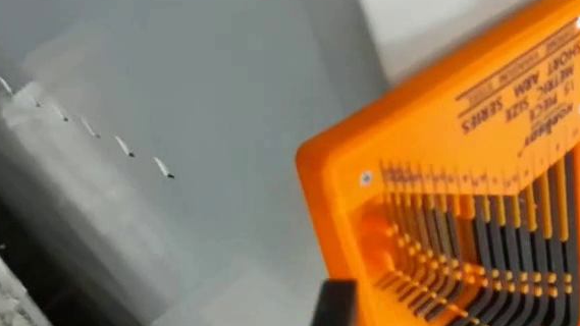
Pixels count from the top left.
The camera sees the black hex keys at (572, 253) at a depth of 31.0 centimetres.
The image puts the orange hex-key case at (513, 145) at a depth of 25.6 centimetres.
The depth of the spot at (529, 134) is 26.1 centimetres.
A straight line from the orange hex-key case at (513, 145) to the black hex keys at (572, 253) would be 8.3 centimetres long.
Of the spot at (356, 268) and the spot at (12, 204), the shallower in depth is the spot at (356, 268).
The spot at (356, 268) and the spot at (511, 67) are 8.5 centimetres apart.
